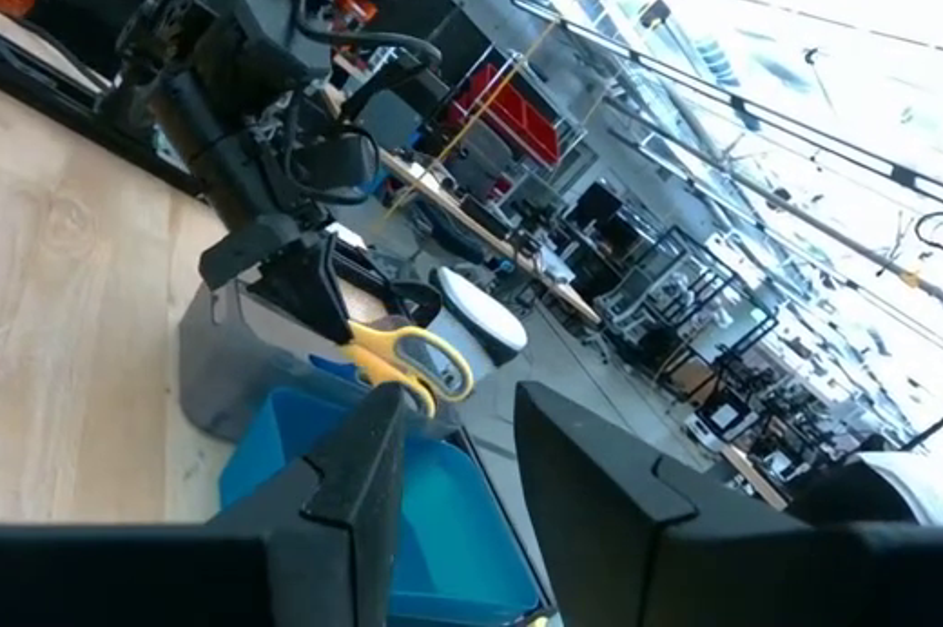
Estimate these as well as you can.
Operator here: in the gripper camera, should I jog up or down to aim at the blue plastic tray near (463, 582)? Answer in a sentence.

To be aimed dead at the blue plastic tray, I should move in my camera view down.

Is the blue plastic tray beyond where the jaws end up after a 0.4m advance along their pointing direction?

no

left/right distance from the fingertips to the blue plastic tray
Answer in a sentence.

The TCP must translate sideways to align with the blue plastic tray, by 0.032m to the right.

